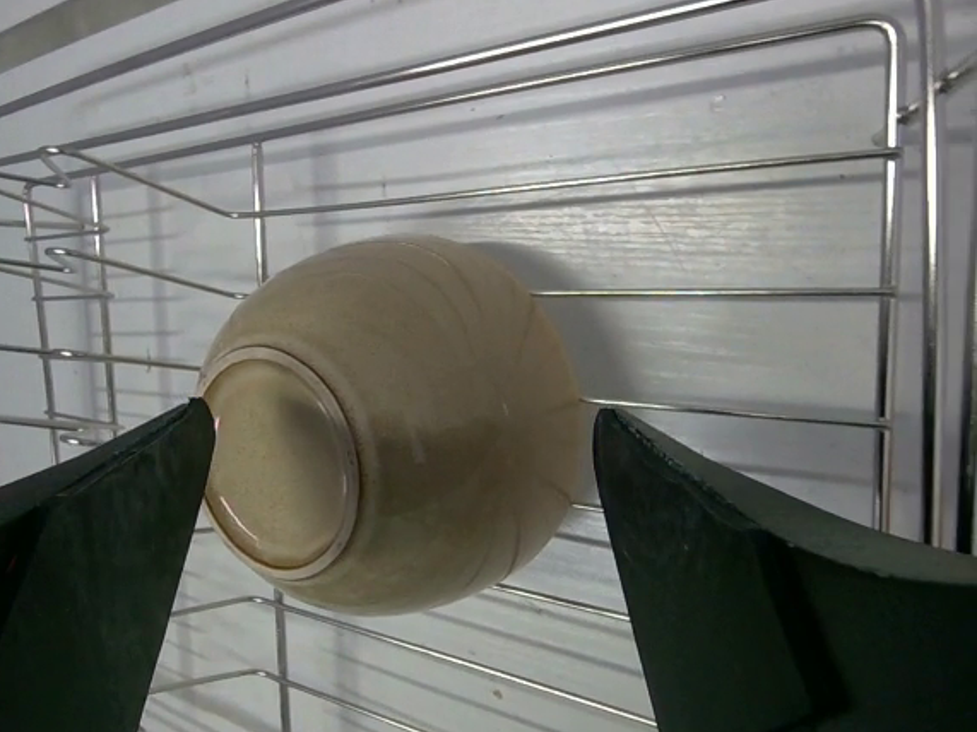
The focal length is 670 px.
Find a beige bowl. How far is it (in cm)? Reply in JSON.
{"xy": [389, 387], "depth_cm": 14.8}
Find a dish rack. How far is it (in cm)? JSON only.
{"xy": [534, 659], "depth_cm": 23.1}
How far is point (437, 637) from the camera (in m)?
0.253
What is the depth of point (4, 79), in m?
0.389
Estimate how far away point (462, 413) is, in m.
0.152
